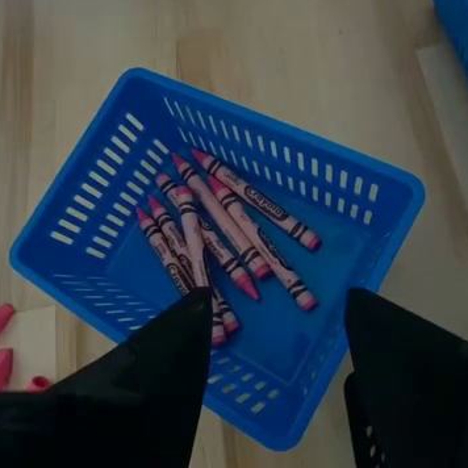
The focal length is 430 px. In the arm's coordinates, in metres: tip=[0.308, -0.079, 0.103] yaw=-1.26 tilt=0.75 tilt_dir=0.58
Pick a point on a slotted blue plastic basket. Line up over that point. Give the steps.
Slotted blue plastic basket: at (87, 225)
Spot straight below the gripper: (317, 345)
Gap right in the picture: about -0.115 m
Gap up in the picture: about 0.063 m
Picture right, in the arm's axes = (cos(yaw), sin(yaw)) = (cos(-1.26), sin(-1.26)) = (0.306, -0.952)
Picture up, in the arm's axes = (-sin(yaw), cos(yaw)) = (0.952, 0.306)
Move = gap right * picture right + gap up * picture up = -0.115 * (0.306, -0.952) + 0.063 * (0.952, 0.306) = (0.025, 0.129) m
New position = tip + move = (0.308, -0.079) + (0.025, 0.129) = (0.333, 0.050) m
Length of the move = sqrt(0.025^2 + 0.129^2) = 0.131 m
Lined up before the move (within 0.02 m)? 0.131 >= 0.02, so no
